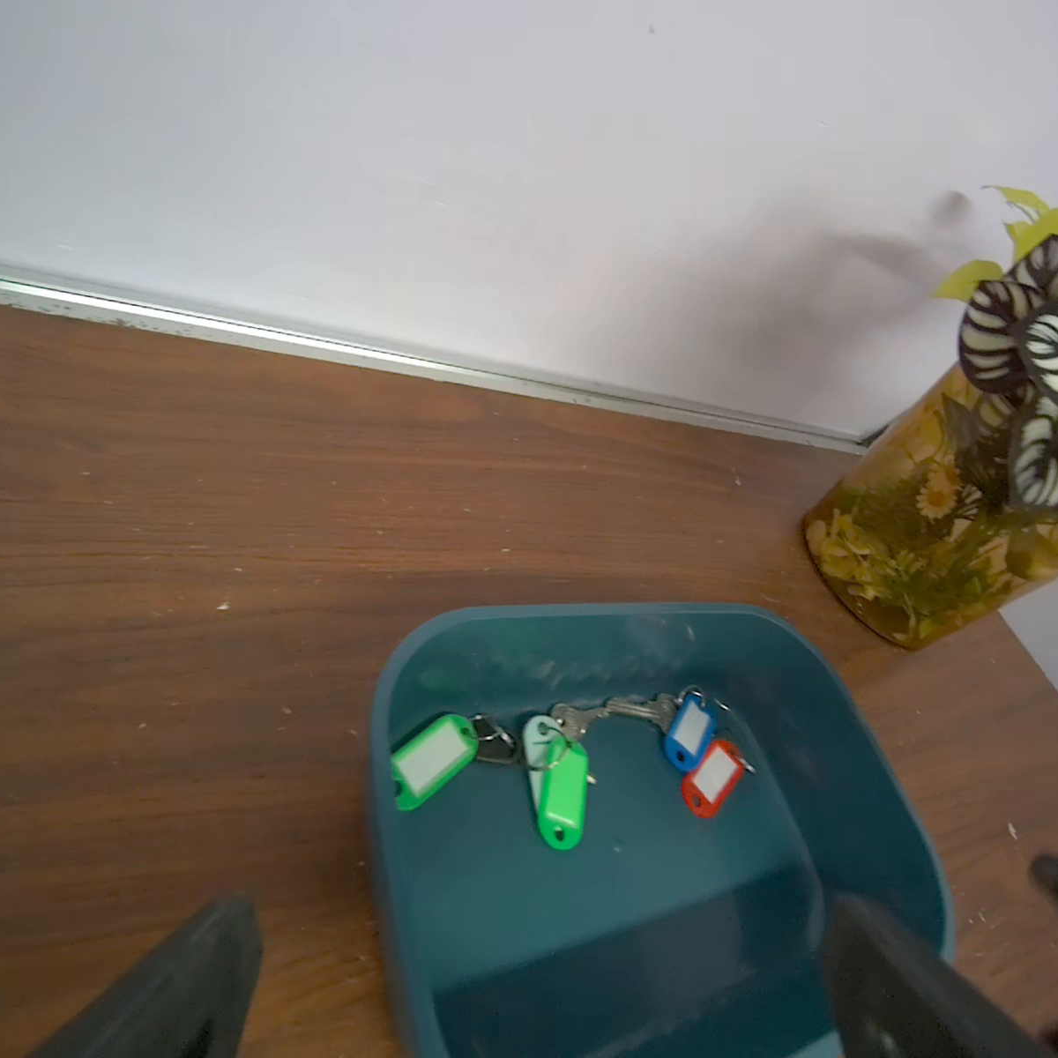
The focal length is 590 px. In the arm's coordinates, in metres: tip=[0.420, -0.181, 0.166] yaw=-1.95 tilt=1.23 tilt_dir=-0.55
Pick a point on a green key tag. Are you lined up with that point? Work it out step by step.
Green key tag: pixel (565, 777)
Going straight down, the gripper lands at: (338, 1026)
Gap right in the picture ≈ 0.083 m
Gap up in the picture ≈ 0.090 m
Picture right, in the arm's axes = (cos(yaw), sin(yaw)) = (cos(-1.95), sin(-1.95)) = (-0.370, -0.929)
Picture up, in the arm's axes = (-sin(yaw), cos(yaw)) = (0.929, -0.370)
Move = gap right * picture right + gap up * picture up = 0.083 * (-0.370, -0.929) + 0.090 * (0.929, -0.370) = (0.053, -0.110) m
Goal = tip + move = (0.420, -0.181) + (0.053, -0.110) = (0.473, -0.291) m
Distance to move = sqrt(0.053^2 + (-0.110)^2) = 0.122 m
Lined up (within 0.02 m)? 0.122 >= 0.02, so no
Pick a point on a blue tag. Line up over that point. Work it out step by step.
Blue tag: pixel (695, 725)
Going straight down, the gripper lands at: (338, 1026)
Gap right in the picture ≈ 0.163 m
Gap up in the picture ≈ 0.131 m
Picture right, in the arm's axes = (cos(yaw), sin(yaw)) = (cos(-1.95), sin(-1.95)) = (-0.370, -0.929)
Picture up, in the arm's axes = (-sin(yaw), cos(yaw)) = (0.929, -0.370)
Move = gap right * picture right + gap up * picture up = 0.163 * (-0.370, -0.929) + 0.131 * (0.929, -0.370) = (0.061, -0.200) m
Goal = tip + move = (0.420, -0.181) + (0.061, -0.200) = (0.481, -0.381) m
Distance to move = sqrt(0.061^2 + (-0.200)^2) = 0.209 m
Lined up to begin with (within 0.02 m)? 0.209 >= 0.02, so no
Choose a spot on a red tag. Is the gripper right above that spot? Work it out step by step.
Red tag: pixel (712, 780)
Going straight down, the gripper lands at: (338, 1026)
Gap right in the picture ≈ 0.171 m
Gap up in the picture ≈ 0.105 m
Picture right, in the arm's axes = (cos(yaw), sin(yaw)) = (cos(-1.95), sin(-1.95)) = (-0.370, -0.929)
Picture up, in the arm's axes = (-sin(yaw), cos(yaw)) = (0.929, -0.370)
Move = gap right * picture right + gap up * picture up = 0.171 * (-0.370, -0.929) + 0.105 * (0.929, -0.370) = (0.034, -0.198) m
Goal = tip + move = (0.420, -0.181) + (0.034, -0.198) = (0.454, -0.379) m
Distance to move = sqrt(0.034^2 + (-0.198)^2) = 0.201 m
Lined up (within 0.02 m)? 0.201 >= 0.02, so no
